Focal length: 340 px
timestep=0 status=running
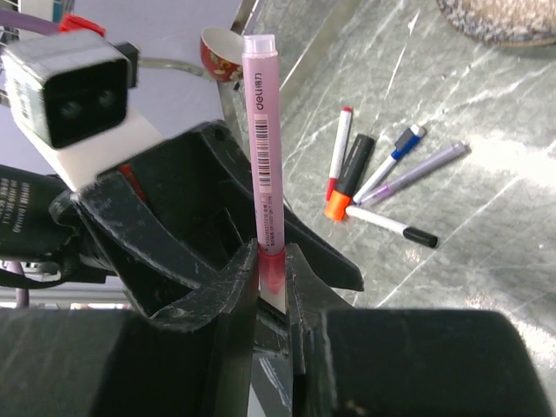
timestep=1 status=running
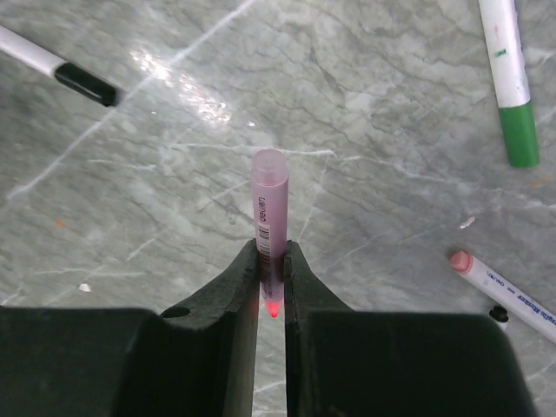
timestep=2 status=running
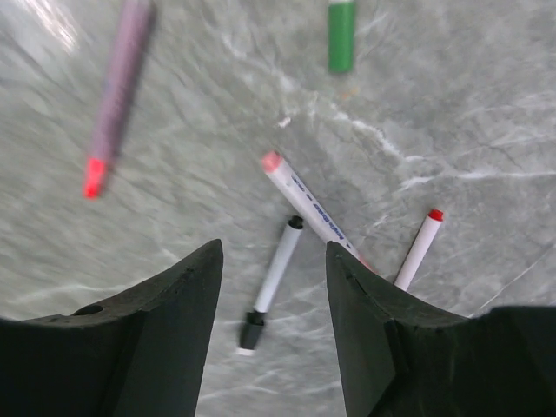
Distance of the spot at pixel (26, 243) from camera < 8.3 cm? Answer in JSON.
{"result": false}
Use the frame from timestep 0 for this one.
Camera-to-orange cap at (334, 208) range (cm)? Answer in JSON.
{"result_cm": 41.2}
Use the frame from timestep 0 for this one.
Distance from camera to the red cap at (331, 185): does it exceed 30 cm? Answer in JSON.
{"result": true}
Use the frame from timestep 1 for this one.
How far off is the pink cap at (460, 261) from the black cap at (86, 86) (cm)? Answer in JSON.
{"result_cm": 22.6}
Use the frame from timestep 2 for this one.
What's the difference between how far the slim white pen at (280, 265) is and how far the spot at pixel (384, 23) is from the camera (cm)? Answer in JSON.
{"result_cm": 4.7}
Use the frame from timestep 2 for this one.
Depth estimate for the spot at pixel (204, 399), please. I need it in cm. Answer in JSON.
{"result_cm": 27.4}
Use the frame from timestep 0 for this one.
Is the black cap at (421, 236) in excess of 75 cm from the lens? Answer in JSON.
{"result": false}
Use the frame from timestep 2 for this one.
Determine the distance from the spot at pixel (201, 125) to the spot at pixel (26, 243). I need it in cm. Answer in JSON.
{"result_cm": 12.4}
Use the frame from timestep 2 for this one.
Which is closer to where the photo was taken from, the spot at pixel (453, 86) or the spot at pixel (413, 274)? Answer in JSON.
{"result": "spot at pixel (453, 86)"}
